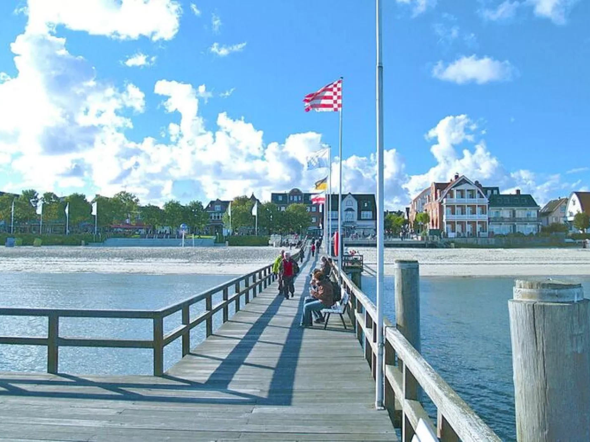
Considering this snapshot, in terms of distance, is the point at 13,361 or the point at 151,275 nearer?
the point at 13,361

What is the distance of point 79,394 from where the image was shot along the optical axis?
6.01m

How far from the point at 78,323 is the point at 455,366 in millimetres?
12614

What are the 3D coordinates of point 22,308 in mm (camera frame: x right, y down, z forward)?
(-3767, 1218, 7066)

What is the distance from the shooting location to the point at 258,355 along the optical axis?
27.2 ft

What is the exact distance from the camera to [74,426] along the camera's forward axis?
4.97 metres

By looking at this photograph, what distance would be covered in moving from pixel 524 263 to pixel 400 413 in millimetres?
50875

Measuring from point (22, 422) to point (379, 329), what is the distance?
3784mm

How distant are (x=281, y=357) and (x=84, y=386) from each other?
3053mm

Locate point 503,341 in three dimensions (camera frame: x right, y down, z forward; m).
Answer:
(6.06, 3.50, 14.63)

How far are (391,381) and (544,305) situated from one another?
3.64 metres

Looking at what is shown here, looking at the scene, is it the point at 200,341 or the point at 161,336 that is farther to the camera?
the point at 200,341

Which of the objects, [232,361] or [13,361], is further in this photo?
[13,361]

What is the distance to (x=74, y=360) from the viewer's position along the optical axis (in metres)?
11.7

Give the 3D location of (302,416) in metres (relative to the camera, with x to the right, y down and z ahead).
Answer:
(0.08, 2.04, 5.29)

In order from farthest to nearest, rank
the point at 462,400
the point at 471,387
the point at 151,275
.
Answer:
the point at 151,275
the point at 471,387
the point at 462,400

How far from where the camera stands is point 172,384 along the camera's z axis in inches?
256

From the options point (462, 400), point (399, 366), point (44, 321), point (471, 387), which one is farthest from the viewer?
point (44, 321)

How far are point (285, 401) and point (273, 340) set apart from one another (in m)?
3.85

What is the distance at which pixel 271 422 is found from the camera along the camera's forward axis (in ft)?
16.7

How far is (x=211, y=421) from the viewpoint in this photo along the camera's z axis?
513cm

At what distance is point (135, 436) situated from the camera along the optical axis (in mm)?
4715

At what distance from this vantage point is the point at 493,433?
240cm
